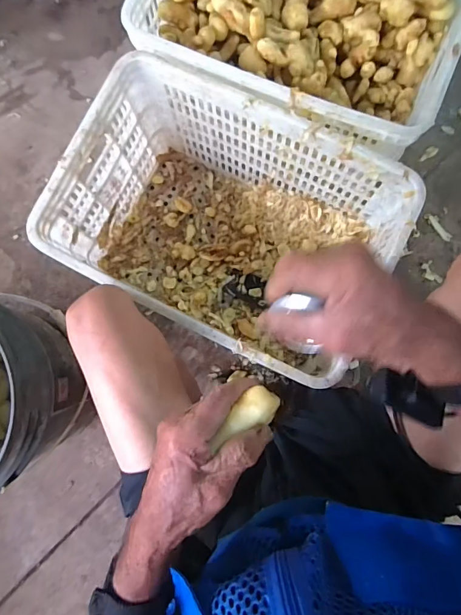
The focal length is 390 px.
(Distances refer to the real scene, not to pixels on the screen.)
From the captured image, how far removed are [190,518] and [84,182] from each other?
570 mm

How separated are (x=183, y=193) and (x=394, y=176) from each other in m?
0.461

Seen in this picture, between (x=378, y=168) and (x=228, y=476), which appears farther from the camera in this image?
(x=378, y=168)

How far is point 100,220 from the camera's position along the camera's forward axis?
2.540ft

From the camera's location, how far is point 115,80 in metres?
0.625

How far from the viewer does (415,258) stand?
0.865 metres

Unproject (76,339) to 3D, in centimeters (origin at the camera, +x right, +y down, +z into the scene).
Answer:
(-19.6, 4.1, 49.6)

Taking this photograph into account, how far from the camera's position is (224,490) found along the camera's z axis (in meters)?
0.296

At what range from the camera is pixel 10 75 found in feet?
3.121

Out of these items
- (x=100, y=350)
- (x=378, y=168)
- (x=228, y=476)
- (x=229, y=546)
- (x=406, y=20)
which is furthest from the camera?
(x=406, y=20)

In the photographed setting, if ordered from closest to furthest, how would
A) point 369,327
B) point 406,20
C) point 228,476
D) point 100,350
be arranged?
point 369,327
point 228,476
point 100,350
point 406,20

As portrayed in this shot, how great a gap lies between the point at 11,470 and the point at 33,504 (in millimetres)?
408

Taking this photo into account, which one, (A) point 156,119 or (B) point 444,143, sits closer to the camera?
(A) point 156,119

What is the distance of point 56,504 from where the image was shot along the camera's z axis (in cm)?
83.7

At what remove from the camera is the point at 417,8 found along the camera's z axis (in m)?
0.674

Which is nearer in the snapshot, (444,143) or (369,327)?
(369,327)

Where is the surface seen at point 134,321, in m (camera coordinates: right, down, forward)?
(-0.124, 0.019, 0.506)

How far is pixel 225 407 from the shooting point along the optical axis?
317 mm

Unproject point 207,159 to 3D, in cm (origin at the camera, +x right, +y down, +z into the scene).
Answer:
(-5.0, -32.6, 85.8)

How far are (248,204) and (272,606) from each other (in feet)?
2.441

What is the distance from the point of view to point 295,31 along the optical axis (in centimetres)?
69.1

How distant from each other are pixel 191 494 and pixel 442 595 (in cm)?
21.0

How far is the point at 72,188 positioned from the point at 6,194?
391mm
